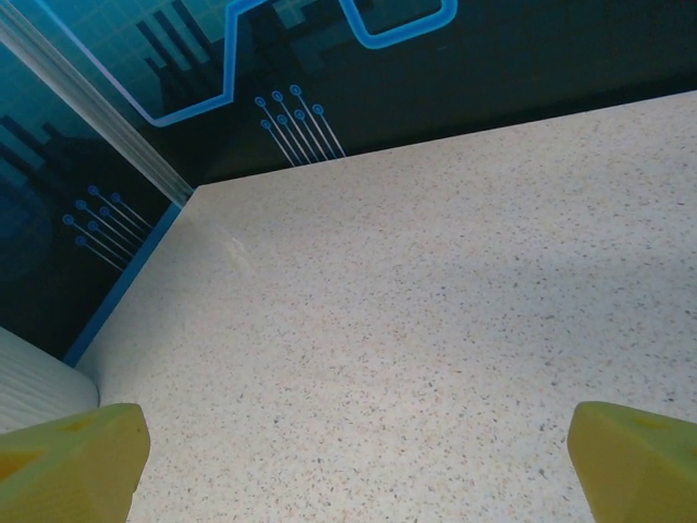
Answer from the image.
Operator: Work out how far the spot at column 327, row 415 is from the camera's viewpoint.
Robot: 41.6 cm
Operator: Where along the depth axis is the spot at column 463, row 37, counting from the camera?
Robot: 49.7 cm
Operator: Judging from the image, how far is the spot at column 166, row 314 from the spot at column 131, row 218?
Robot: 30.4 cm
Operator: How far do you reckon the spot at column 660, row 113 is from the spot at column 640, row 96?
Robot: 5.3 cm
